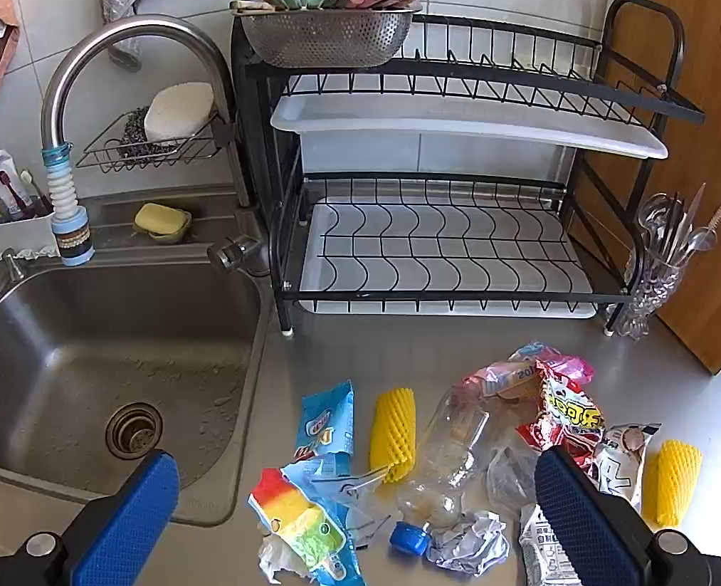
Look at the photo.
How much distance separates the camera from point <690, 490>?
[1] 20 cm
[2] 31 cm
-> [2]
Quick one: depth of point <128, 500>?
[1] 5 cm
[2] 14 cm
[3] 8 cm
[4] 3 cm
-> [3]
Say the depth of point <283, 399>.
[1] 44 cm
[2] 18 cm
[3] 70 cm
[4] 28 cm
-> [1]
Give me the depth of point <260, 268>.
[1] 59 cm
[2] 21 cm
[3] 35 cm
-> [1]
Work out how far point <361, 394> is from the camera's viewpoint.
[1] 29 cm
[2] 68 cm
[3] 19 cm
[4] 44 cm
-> [4]
